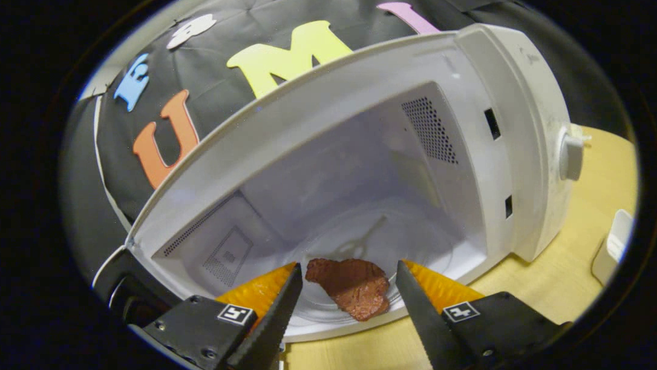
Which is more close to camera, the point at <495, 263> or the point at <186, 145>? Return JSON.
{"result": "point at <495, 263>"}
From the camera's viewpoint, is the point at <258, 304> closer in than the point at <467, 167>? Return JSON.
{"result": true}
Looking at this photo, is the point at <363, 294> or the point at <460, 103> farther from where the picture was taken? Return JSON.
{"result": "point at <363, 294>"}
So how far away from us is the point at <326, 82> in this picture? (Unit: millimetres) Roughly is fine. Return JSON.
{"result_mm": 77}
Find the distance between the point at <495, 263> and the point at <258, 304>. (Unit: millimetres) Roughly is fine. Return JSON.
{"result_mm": 216}
